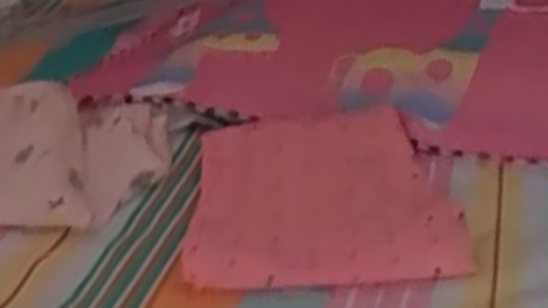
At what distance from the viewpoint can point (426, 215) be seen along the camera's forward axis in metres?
0.740

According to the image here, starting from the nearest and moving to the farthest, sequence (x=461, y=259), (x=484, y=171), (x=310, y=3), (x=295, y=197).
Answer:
(x=461, y=259), (x=295, y=197), (x=484, y=171), (x=310, y=3)

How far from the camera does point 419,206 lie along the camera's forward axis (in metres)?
0.748

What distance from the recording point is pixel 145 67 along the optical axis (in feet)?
3.514

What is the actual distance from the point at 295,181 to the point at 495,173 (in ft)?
0.592

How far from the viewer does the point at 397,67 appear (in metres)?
0.923

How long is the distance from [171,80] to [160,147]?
0.110m

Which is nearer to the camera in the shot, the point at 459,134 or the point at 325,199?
the point at 325,199

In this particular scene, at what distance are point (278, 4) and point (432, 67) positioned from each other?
0.941 ft

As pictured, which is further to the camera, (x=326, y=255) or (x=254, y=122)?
(x=254, y=122)

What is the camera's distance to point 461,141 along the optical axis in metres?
0.887

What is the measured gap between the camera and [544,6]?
0.971 meters

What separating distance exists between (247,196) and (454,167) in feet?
0.657

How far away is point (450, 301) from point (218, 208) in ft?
0.686

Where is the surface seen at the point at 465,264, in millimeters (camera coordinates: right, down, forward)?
(140, 81, 727)

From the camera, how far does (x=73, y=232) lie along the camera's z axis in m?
0.761

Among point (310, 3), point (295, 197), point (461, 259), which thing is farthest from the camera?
point (310, 3)

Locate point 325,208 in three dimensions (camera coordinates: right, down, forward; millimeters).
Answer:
(40, 43, 782)

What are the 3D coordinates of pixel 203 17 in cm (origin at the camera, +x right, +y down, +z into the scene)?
(-7.5, -14.7, 109.8)

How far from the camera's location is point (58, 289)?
0.703m

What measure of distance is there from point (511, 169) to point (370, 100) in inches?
5.39

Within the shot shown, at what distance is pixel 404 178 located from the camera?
31.40 inches

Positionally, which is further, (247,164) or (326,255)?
(247,164)
